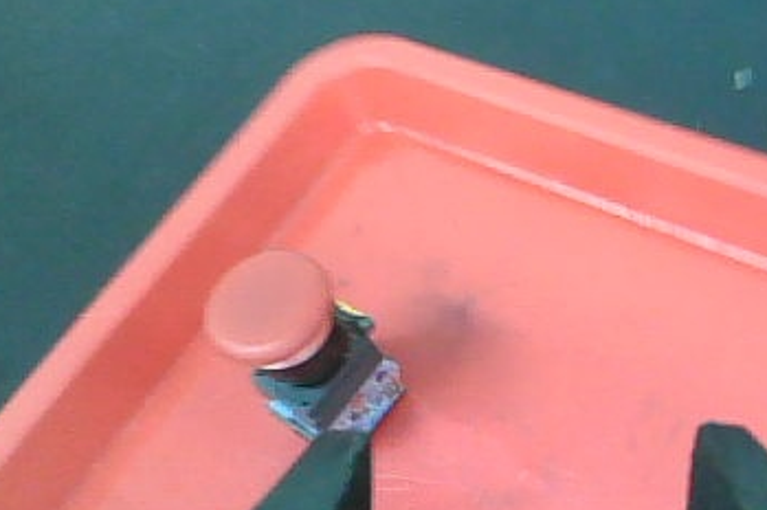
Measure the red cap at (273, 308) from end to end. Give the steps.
True size ≈ 3.9 cm
Edges: (205, 308), (332, 308)
Apparent size = 332 - 205 = 127 px
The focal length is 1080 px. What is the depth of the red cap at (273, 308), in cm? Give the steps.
Depth = focal length × true size / apparent size = 1080 × 3.9 / 127 = 33.2 cm
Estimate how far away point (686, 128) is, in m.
0.431
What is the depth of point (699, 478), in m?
0.113
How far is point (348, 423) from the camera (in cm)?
35.9
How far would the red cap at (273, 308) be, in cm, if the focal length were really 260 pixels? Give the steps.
Depth = focal length × true size / apparent size = 260 × 3.9 / 127 = 8.0 cm
